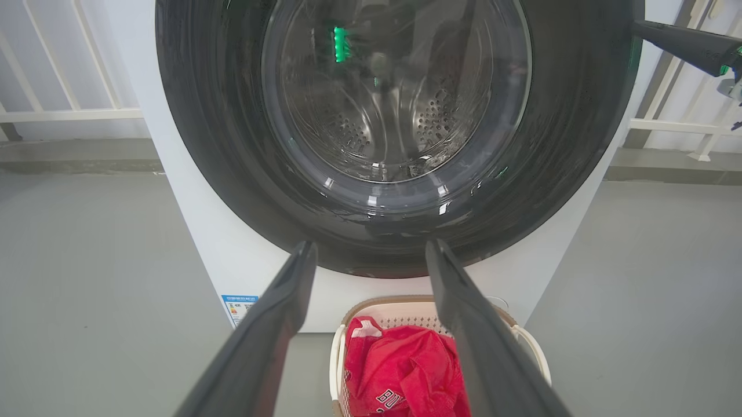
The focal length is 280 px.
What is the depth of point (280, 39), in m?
0.28
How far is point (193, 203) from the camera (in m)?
0.39
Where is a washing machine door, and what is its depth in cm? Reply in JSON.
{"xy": [400, 231], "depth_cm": 38.5}
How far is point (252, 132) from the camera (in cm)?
32.0
